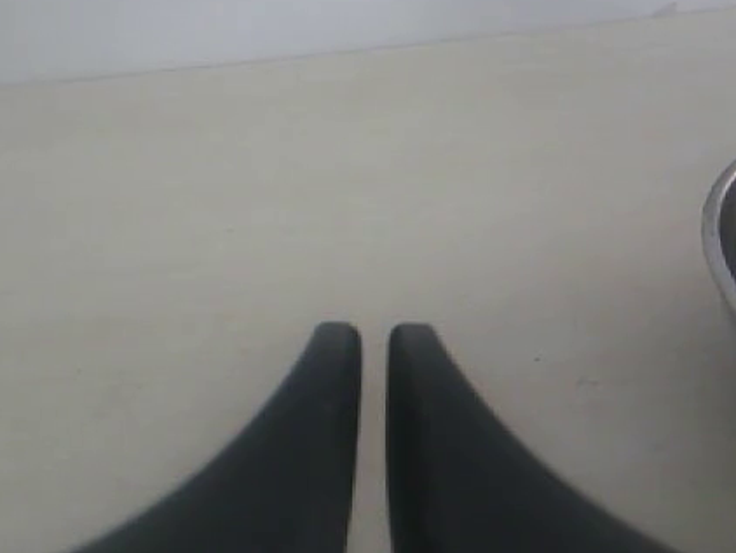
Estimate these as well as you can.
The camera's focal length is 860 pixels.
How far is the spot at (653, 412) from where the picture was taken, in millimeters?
roughly 363 millimeters
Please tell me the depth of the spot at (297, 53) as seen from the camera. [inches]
roughly 27.6 inches
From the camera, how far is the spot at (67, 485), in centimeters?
roughly 36.3 centimeters
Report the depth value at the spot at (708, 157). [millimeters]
roughly 520 millimeters
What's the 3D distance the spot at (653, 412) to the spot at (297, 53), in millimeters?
roughly 452 millimeters
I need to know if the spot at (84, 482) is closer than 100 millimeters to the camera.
no
